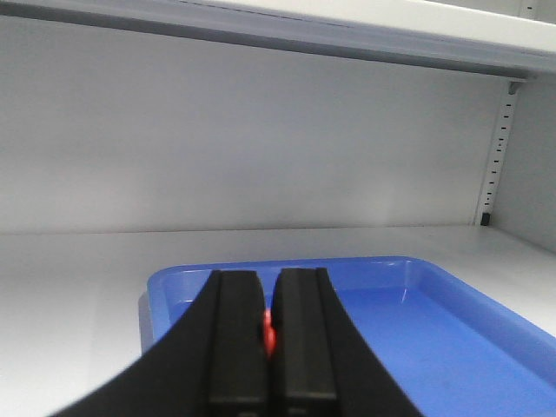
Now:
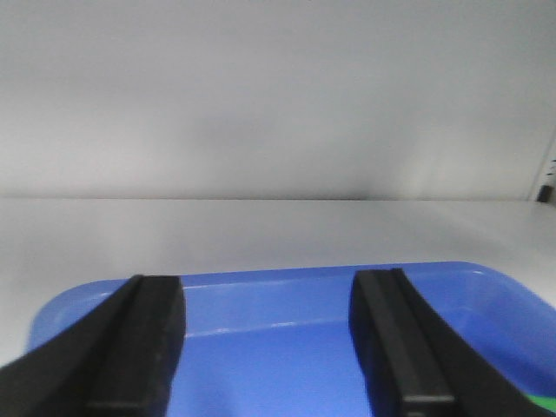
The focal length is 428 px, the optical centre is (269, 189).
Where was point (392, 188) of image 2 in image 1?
[365, 219]
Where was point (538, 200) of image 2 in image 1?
[481, 224]
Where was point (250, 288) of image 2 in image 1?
[265, 270]
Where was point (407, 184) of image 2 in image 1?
[375, 215]
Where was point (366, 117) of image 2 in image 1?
[340, 167]
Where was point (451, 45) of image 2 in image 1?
[395, 116]
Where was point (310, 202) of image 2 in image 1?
[304, 230]
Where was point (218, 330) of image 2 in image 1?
hidden
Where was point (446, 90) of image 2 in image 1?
[395, 146]
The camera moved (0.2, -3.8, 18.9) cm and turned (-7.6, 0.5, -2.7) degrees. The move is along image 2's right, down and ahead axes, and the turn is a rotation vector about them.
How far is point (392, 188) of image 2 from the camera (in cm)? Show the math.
Match in image 1: (365, 219)
Lens distortion: small
Without the rotation = (365, 219) rotated by (7.6, -0.5, 2.7) degrees = (361, 167)
Disparity in x = 361 - 392 = -31 px
Pixels from centre = 361 - 269 = 92 px
Depth = (focal length · move right - pixels from centre · move ahead) / disparity = (428 · 0.2 - 92 · 18.9) / (-31) = (85.6 - 1738.8) / (-31) = -1653.2 / (-31) = 53.3 cm
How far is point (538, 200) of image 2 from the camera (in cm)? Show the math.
Match in image 1: (481, 224)
Lens distortion: small
Without the rotation = (481, 224) rotated by (7.6, -0.5, 2.7) degrees = (475, 177)
Disparity in x = 475 - 538 = -63 px
Pixels from centre = 475 - 269 = 206 px
Depth = (focal length · move right - pixels from centre · move ahead) / disparity = (428 · 0.2 - 206 · 18.9) / (-63) = (85.6 - 3893.4) / (-63) = -3807.8 / (-63) = 60.4 cm
